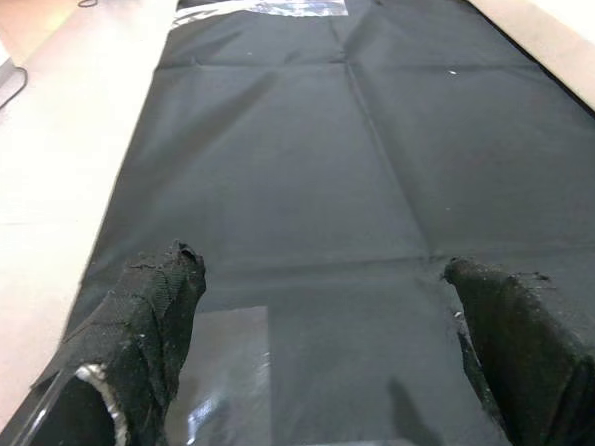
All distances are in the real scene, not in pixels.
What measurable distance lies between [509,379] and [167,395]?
6.6cm

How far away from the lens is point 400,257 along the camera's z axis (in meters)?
0.213

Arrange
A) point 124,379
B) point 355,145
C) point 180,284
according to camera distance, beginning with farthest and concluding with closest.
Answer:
point 355,145
point 180,284
point 124,379

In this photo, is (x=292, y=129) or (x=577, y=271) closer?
(x=577, y=271)

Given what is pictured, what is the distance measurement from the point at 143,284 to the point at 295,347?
112 millimetres

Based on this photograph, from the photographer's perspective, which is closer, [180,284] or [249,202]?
[180,284]

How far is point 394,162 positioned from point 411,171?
1.4 centimetres

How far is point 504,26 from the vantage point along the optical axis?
15.89 inches

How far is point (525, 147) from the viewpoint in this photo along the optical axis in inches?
10.79

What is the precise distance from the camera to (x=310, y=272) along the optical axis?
20.7cm

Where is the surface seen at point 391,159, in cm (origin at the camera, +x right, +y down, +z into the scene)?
(6.2, -4.2, 26.8)

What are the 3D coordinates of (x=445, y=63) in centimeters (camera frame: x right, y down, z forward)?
(13.4, -14.4, 36.4)

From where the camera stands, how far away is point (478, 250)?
0.694 feet

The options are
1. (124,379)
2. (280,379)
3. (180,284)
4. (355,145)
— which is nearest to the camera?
(124,379)

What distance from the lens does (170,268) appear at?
8.5 cm

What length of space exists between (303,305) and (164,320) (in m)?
0.122

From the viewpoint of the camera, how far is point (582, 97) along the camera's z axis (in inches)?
12.26

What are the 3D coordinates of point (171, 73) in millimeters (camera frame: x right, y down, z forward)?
(-110, -131, 356)

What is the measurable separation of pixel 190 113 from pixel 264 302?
0.183 m

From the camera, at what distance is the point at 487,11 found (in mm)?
431

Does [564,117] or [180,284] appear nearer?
[180,284]

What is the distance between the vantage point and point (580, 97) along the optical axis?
314 mm

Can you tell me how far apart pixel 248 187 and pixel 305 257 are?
0.069 metres
